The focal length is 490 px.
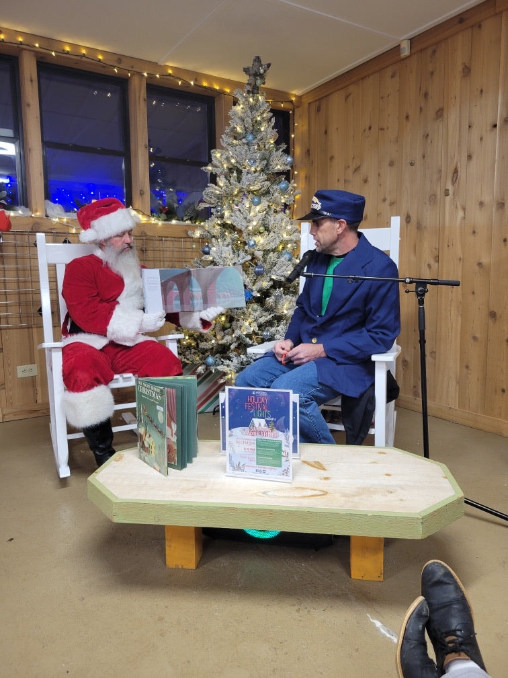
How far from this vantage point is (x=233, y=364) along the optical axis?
9.65 feet

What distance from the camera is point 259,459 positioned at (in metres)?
1.40

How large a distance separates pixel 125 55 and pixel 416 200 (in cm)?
214

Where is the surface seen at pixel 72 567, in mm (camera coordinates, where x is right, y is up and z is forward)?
(-572, -721, 1546)

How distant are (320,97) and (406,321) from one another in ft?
6.18

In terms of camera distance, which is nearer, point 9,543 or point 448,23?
point 9,543

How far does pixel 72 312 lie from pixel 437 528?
1767 millimetres

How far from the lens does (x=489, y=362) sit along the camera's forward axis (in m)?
2.72

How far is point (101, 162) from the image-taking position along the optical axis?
3432mm

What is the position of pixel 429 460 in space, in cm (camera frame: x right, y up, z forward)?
(54, -38, 152)

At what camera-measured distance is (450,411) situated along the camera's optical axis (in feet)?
9.67

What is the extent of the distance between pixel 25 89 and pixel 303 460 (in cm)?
283

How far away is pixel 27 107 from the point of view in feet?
9.80

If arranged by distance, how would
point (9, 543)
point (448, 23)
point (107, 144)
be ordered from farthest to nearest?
point (107, 144), point (448, 23), point (9, 543)

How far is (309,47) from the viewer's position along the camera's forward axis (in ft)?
10.2

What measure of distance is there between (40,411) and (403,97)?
10.0 feet

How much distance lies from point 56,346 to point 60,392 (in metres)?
0.20

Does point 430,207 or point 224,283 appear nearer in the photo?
point 224,283

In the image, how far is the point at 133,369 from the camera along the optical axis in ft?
7.59

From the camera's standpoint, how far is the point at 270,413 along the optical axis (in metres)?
1.39

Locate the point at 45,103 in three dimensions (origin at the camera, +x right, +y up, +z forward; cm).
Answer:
(-138, 155, 323)

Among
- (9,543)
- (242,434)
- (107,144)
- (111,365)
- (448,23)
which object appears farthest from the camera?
(107,144)

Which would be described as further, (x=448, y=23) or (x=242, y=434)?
(x=448, y=23)
